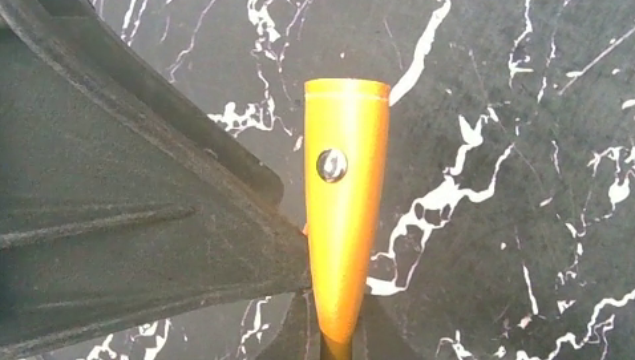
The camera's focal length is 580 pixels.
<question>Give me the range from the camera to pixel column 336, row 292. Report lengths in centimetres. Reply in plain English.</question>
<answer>Relative to the camera, pixel column 336, row 292 sits at a depth of 10.7 centimetres.</answer>
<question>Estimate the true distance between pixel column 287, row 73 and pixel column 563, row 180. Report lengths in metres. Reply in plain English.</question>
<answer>Between pixel column 287, row 73 and pixel column 563, row 180, the distance is 0.138 metres.</answer>
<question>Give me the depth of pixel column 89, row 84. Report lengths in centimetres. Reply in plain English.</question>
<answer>From where the picture was taken, pixel column 89, row 84 is about 11.1 centimetres away.</answer>
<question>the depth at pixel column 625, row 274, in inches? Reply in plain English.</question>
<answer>Pixel column 625, row 274 appears at a camera distance of 7.0 inches.</answer>
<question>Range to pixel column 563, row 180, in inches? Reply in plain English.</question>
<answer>The depth of pixel column 563, row 180 is 7.6 inches.</answer>
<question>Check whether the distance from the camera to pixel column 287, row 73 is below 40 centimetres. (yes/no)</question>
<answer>Yes.</answer>
